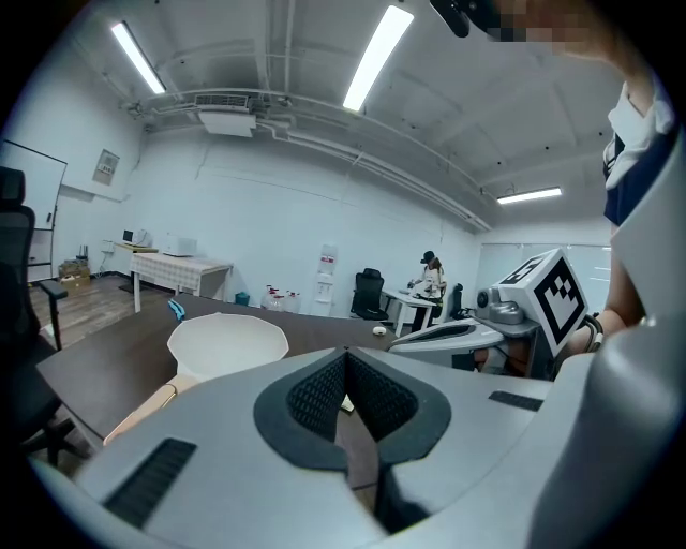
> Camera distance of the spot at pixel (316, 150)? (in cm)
About 268.0 cm
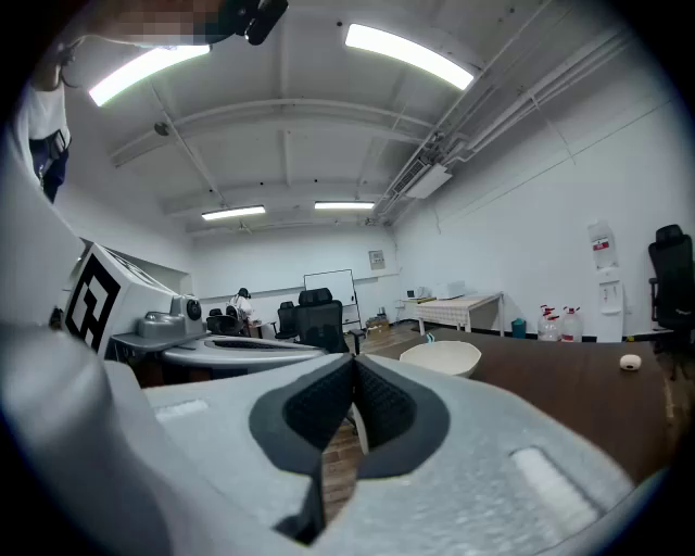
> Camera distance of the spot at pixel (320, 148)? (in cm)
About 242.7 cm
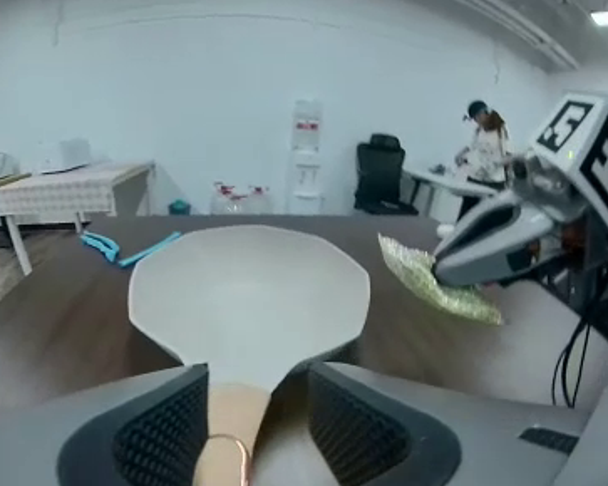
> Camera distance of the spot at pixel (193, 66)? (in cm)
About 200.3 cm
